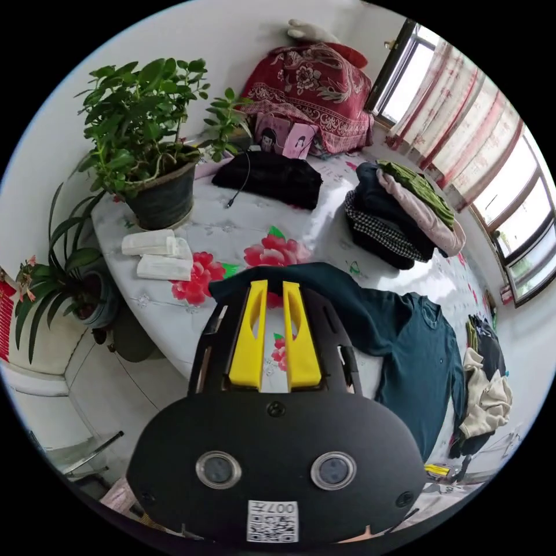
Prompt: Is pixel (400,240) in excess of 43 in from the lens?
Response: Nope.

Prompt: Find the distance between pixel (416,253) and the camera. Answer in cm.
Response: 48.9 cm.

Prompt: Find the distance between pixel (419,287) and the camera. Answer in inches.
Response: 24.8 in.

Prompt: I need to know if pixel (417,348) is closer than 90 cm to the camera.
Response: Yep.

